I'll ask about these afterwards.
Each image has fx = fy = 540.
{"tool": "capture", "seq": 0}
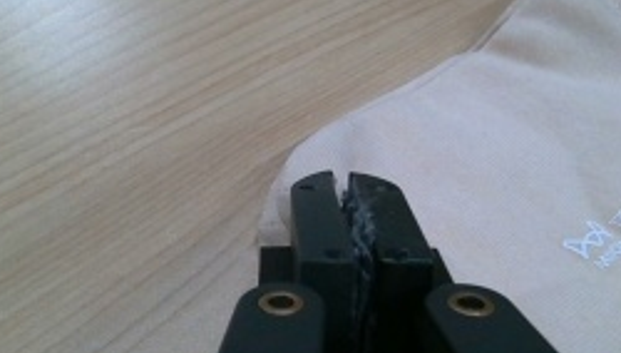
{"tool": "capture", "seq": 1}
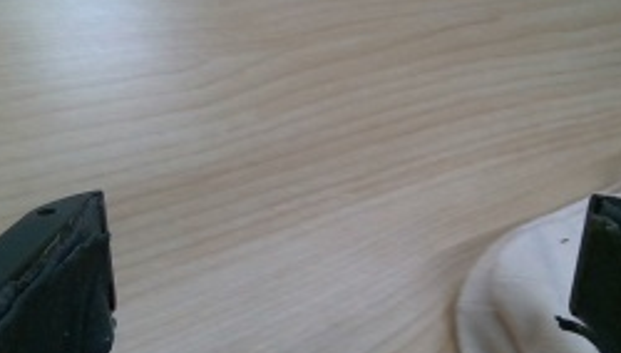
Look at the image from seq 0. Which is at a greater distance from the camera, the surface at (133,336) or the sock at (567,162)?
The sock at (567,162) is further away.
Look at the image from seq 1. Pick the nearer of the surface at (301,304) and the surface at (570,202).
The surface at (301,304) is closer to the camera.
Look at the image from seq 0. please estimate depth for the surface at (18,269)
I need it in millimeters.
Maybe 118 millimetres.
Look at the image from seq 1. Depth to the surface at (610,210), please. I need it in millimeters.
88 millimetres or so.
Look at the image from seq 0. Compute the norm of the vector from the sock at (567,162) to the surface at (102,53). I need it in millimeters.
Approximately 136 millimetres.
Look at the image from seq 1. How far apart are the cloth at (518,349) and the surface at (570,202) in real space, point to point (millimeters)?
Estimated: 80 millimetres.
